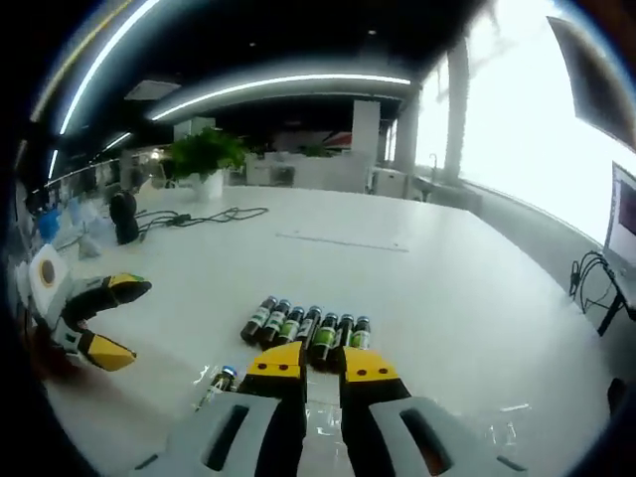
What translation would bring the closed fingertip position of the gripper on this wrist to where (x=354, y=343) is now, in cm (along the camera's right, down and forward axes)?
(1.3, 4.1, 6.2)

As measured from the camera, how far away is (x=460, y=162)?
1.663 meters

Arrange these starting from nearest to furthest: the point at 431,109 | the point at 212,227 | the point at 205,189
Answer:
1. the point at 212,227
2. the point at 205,189
3. the point at 431,109

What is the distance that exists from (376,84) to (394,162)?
1788 millimetres

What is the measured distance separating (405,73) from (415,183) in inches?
103.89

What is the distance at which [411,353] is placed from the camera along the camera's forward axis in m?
0.193

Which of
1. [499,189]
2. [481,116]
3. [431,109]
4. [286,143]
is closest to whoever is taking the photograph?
[499,189]

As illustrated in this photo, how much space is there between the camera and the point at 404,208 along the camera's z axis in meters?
0.765

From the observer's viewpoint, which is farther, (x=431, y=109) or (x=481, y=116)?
(x=431, y=109)

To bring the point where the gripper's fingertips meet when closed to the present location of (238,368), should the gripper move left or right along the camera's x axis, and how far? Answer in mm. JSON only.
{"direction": "left", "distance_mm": 100}

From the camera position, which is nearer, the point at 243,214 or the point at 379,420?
the point at 379,420

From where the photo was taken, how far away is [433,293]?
291mm

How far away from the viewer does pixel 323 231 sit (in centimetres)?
49.8

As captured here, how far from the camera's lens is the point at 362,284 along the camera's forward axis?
1.015 feet

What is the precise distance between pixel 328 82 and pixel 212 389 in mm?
4627

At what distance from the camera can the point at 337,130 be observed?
13.820 ft

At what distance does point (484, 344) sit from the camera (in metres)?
0.190

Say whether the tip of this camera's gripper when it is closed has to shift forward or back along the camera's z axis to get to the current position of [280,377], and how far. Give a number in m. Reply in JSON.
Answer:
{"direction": "back", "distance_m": 0.059}

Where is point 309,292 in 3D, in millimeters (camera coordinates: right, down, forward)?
(-27, 66, 286)

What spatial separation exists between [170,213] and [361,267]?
2.280 ft

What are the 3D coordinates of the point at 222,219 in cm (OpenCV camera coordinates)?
(-31.1, -7.5, 55.1)

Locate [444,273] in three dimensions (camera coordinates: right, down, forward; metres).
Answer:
(0.213, 0.053, 0.343)

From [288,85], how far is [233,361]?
4673 millimetres

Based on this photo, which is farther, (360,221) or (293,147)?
(293,147)

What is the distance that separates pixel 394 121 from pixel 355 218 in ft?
16.321

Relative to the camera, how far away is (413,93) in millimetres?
3194

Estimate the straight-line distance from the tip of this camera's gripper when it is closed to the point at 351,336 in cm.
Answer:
8.1
